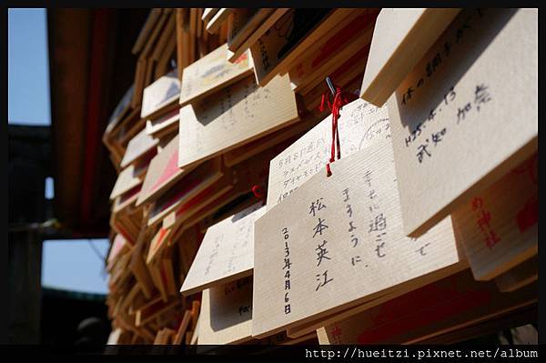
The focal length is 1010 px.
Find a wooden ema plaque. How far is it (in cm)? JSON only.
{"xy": [465, 113], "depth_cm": 54.6}
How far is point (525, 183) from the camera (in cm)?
54.6
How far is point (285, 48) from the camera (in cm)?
80.9
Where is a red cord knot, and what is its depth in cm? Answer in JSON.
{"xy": [335, 118], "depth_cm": 73.4}
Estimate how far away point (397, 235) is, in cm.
60.9
